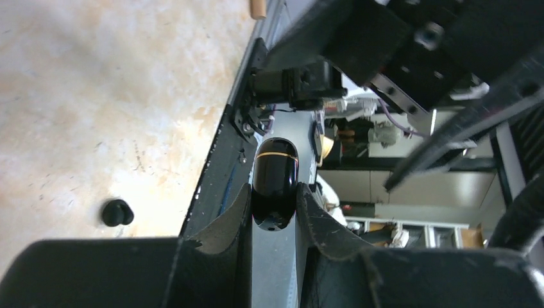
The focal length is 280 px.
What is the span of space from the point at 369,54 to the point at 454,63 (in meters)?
0.053

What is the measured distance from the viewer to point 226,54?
1.354ft

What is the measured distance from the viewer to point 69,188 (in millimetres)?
200

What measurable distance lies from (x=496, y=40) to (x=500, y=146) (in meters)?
4.947

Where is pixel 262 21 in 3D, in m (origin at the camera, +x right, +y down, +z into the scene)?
(-0.027, -0.261, 0.544)

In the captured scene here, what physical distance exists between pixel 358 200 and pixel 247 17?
4.215 m

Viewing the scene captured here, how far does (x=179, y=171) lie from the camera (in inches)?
12.43

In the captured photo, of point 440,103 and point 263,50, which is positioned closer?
point 440,103

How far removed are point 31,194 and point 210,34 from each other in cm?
27.9

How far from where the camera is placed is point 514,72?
133mm

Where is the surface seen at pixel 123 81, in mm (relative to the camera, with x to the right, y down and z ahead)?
(-135, -64, 243)

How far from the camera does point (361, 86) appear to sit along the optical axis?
20.3cm

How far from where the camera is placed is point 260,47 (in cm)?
51.1

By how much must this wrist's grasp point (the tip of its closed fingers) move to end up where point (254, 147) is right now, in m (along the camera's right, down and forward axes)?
(-0.039, -0.030, 0.340)

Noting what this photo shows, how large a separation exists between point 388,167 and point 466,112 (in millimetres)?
4274

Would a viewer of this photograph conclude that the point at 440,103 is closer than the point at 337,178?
Yes

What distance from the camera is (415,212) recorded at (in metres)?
4.172

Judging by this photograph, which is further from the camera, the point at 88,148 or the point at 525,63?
the point at 88,148

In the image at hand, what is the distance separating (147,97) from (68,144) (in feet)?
0.290

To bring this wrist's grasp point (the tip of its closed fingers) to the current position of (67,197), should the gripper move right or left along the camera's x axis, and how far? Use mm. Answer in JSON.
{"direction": "left", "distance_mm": 151}

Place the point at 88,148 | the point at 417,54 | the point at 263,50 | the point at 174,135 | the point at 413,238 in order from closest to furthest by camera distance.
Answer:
the point at 417,54
the point at 88,148
the point at 174,135
the point at 263,50
the point at 413,238

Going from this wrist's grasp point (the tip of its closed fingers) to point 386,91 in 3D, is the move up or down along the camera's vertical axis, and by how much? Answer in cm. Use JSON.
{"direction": "up", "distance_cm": 6.5}

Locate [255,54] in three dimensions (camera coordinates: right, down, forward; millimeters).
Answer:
(-38, -176, 488)

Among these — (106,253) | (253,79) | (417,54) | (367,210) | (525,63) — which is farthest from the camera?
(367,210)

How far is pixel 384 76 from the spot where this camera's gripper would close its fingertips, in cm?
12.1

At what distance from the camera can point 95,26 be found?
21.8 centimetres

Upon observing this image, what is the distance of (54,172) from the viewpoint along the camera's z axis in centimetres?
19.0
